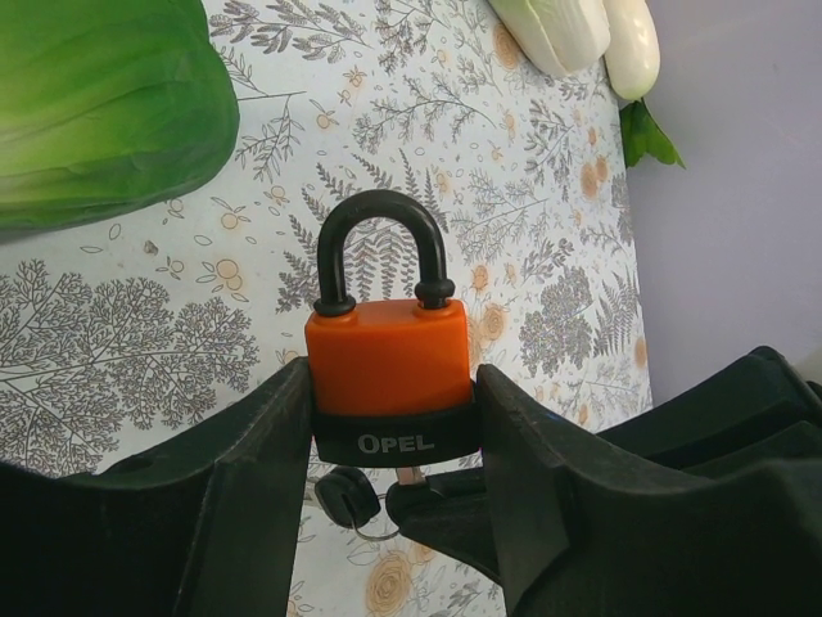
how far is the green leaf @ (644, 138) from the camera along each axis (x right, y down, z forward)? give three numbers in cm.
29.2, -21.0, 60.0
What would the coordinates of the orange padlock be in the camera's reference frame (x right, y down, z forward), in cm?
-0.3, 1.3, 12.7
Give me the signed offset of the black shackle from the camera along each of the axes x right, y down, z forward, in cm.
0.8, -0.6, 12.6
